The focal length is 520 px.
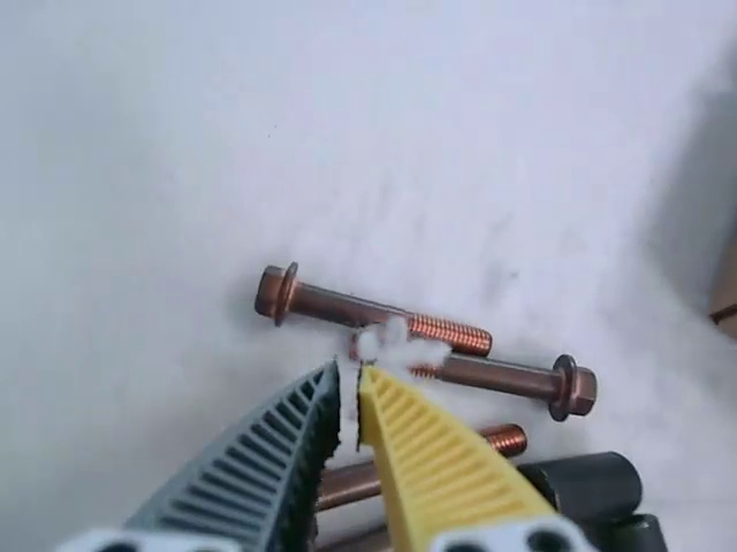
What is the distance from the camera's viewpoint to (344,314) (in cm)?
15.7

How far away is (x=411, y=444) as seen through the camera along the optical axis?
0.101 meters

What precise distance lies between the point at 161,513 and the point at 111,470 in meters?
0.082

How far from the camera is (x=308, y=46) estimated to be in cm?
19.7

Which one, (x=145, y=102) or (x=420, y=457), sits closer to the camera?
(x=420, y=457)

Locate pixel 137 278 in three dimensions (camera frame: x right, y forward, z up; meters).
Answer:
(-0.074, 0.166, 0.000)

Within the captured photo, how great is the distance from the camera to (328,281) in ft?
0.553

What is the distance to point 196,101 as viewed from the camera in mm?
187

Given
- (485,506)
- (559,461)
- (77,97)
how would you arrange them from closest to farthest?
(485,506), (559,461), (77,97)

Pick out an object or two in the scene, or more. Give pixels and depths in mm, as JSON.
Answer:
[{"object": "black sleeve", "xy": [582, 476], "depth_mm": 136}]

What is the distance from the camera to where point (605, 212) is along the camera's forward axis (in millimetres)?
181

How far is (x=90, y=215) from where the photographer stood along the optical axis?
0.172 meters

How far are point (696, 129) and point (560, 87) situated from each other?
0.052 metres

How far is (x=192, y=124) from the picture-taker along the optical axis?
0.604 feet

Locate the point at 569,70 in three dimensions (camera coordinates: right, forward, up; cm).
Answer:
(7.6, 20.0, 7.9)

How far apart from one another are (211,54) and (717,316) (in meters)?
0.198

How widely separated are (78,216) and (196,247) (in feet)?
0.132

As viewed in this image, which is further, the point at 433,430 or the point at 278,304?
the point at 278,304
